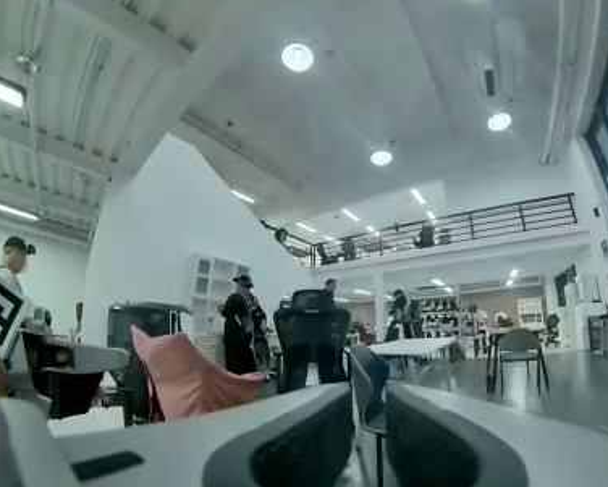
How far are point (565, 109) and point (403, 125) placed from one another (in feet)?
11.532

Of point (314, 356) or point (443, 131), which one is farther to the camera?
point (443, 131)

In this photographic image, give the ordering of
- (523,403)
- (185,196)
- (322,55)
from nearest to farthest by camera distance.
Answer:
(523,403) → (185,196) → (322,55)

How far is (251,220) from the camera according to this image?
178.93 inches

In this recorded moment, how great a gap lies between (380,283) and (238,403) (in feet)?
16.925

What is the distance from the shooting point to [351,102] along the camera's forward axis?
505.2cm

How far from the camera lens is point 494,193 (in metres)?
4.698

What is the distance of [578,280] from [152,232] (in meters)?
7.280

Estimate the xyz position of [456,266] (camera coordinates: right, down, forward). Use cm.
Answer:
(357.1, 49.5, 497.8)

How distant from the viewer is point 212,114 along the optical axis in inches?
232.61

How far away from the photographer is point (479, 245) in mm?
4429

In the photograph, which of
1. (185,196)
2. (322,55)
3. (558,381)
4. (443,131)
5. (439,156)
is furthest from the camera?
(439,156)

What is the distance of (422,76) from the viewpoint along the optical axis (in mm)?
4055

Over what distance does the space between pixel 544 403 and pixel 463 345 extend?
10.637 ft

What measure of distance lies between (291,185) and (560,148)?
24.763ft

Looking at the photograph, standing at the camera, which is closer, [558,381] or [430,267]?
[558,381]

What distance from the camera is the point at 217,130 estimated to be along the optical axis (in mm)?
6402

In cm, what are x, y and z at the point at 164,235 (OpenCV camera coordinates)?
(-188.1, -12.9, 324.6)

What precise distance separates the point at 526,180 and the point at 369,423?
6324 millimetres

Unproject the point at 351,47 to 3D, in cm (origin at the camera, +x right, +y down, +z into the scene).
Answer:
(67.9, -368.3, 392.8)

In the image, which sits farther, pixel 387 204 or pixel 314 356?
pixel 387 204

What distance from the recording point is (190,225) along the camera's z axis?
141.21 inches

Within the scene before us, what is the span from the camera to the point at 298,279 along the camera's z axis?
202.98 inches
